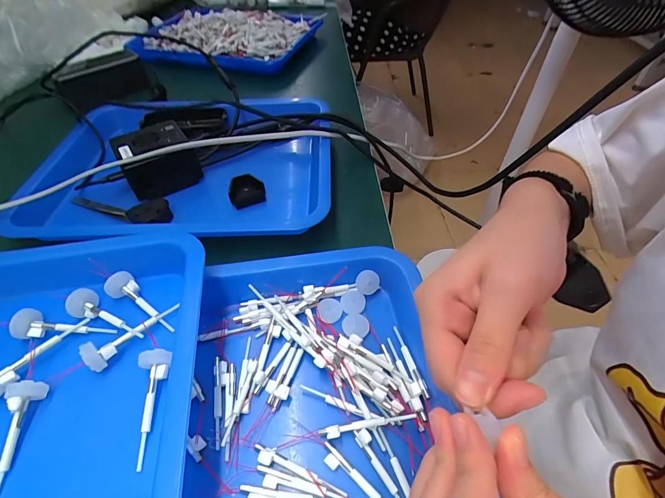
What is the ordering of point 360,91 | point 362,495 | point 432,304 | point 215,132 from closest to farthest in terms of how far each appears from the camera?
point 432,304 < point 362,495 < point 215,132 < point 360,91

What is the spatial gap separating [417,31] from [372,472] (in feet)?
6.407

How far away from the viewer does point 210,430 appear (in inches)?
9.52

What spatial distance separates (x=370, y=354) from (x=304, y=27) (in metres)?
0.655

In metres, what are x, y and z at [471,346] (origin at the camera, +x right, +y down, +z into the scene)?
(0.062, 0.043, 0.159)

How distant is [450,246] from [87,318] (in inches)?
50.65

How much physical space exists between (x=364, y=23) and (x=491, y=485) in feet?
6.550

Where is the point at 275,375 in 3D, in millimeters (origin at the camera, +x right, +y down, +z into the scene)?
(-42, 93, 264)

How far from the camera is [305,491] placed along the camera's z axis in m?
0.217

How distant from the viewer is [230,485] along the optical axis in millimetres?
220

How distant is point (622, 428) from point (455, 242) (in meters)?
1.135

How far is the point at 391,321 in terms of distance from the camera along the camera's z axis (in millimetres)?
296

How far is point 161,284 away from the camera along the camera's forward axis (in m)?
0.295

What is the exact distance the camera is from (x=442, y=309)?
0.572 feet

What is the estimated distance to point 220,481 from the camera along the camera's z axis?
22.1 cm

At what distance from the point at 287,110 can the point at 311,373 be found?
385 mm

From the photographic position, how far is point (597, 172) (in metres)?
0.306

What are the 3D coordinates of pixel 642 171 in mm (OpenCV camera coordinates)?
(235, -59, 271)

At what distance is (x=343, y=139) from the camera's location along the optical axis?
1.422ft

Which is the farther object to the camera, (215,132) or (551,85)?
(551,85)

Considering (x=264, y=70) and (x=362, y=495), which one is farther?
(x=264, y=70)

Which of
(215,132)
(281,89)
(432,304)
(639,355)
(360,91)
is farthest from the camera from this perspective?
(360,91)

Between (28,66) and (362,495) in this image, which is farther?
(28,66)
